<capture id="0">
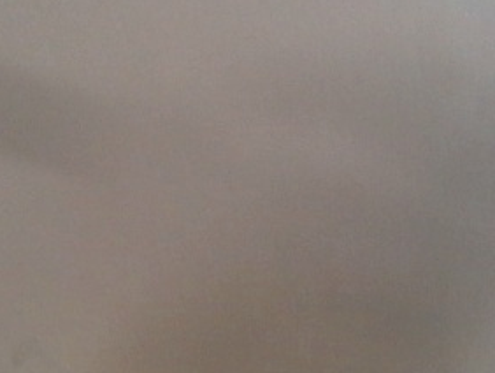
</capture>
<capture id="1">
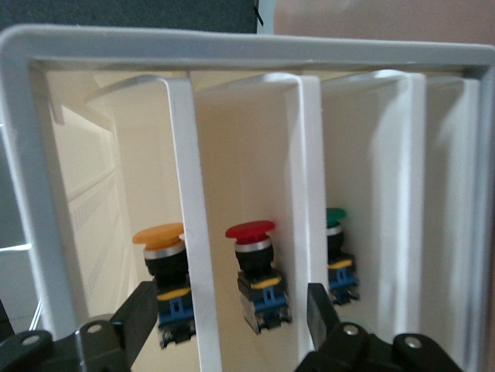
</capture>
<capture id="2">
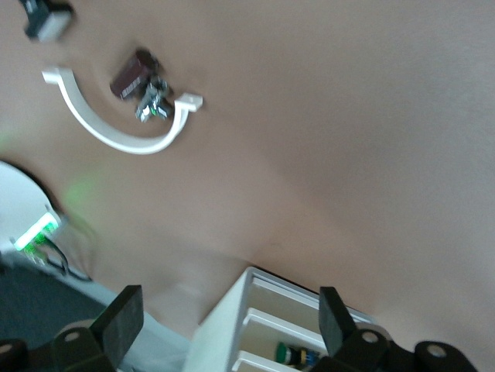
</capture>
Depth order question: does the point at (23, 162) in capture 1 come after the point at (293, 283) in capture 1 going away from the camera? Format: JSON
{"estimate": false}

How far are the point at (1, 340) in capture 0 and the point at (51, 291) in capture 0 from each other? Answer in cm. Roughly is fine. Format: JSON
{"estimate_cm": 5}

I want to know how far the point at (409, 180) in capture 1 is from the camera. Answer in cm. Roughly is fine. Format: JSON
{"estimate_cm": 18}

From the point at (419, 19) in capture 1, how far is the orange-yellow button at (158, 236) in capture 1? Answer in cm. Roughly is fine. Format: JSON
{"estimate_cm": 29}

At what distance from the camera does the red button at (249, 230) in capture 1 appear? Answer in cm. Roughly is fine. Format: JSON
{"estimate_cm": 22}

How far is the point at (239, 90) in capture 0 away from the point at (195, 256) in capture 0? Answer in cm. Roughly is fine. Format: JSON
{"estimate_cm": 9}

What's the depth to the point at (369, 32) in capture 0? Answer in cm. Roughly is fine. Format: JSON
{"estimate_cm": 33}

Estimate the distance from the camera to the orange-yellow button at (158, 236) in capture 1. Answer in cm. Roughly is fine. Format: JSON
{"estimate_cm": 19}

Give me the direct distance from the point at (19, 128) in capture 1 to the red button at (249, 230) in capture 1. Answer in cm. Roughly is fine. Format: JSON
{"estimate_cm": 15}

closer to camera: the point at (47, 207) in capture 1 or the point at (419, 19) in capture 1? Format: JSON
{"estimate": "point at (47, 207) in capture 1"}

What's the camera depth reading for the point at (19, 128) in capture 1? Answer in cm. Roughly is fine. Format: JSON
{"estimate_cm": 12}

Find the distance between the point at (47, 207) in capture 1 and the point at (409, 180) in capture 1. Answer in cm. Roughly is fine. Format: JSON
{"estimate_cm": 19}

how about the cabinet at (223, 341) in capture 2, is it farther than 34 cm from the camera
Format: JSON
{"estimate": true}

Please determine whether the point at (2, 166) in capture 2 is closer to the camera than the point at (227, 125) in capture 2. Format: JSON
{"estimate": false}

